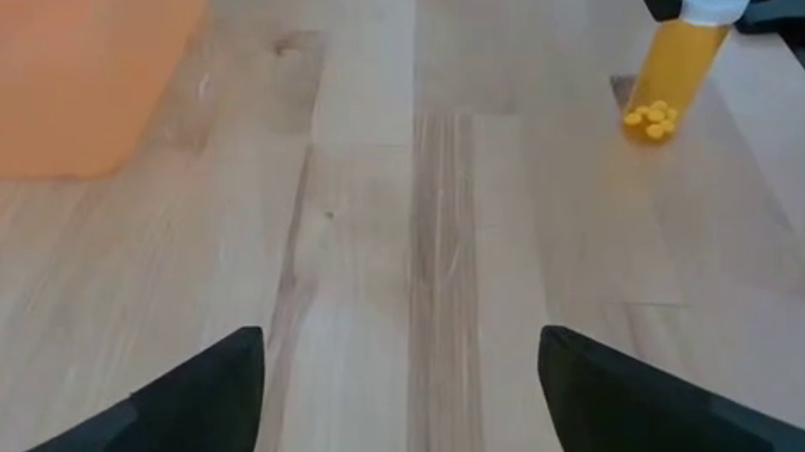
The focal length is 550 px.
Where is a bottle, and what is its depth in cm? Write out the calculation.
Position in the image: (688, 38)
Edges: (653, 40), (707, 71)
Size in pixels = sqrt((707 - 653)^2 + (71 - 40)^2) = 62 px
Real size ≈ 2.4 cm
Depth = focal length * real size / size in pixels = 550 * 2.4 / 62 = 21.3 cm
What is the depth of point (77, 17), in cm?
33.2
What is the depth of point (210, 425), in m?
0.078
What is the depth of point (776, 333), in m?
0.176
